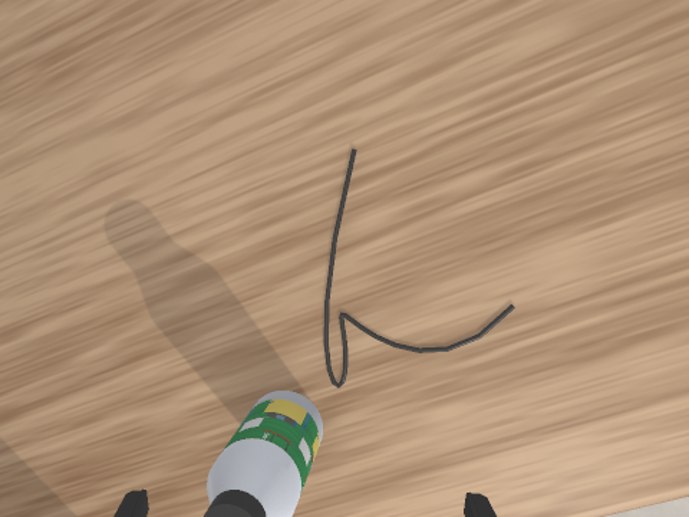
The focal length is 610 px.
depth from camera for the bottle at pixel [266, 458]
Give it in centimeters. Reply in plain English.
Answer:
Roughly 31.8 cm.
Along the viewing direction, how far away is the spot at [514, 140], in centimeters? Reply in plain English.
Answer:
The depth is 35.7 cm.
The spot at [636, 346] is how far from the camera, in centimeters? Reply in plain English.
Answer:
Depth: 36.7 cm.
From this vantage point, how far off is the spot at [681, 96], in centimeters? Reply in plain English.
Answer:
About 34.2 cm.
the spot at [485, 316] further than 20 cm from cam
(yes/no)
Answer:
Yes
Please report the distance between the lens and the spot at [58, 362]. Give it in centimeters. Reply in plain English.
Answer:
Close to 42.3 cm.
